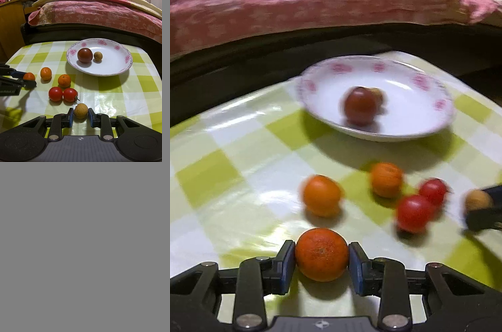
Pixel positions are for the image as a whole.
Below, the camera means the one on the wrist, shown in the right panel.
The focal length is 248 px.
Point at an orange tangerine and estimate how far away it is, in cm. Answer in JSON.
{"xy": [321, 258], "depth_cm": 13.3}
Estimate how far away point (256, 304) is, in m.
0.068
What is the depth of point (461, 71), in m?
0.575
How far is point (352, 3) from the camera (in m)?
0.306
